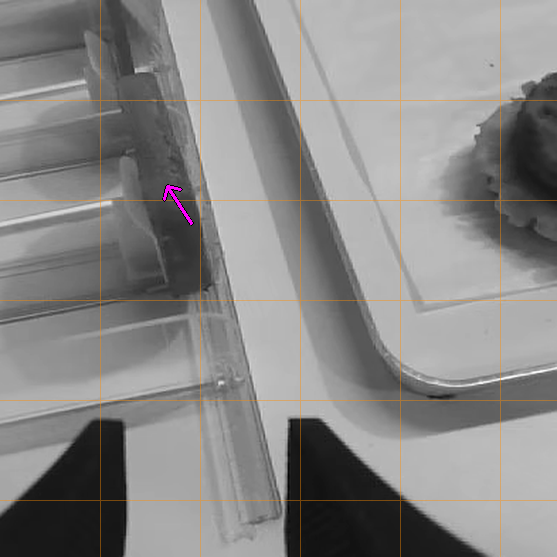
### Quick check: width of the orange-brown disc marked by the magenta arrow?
It measures about 20 mm.

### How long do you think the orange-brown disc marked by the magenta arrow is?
Roughly 95 mm.

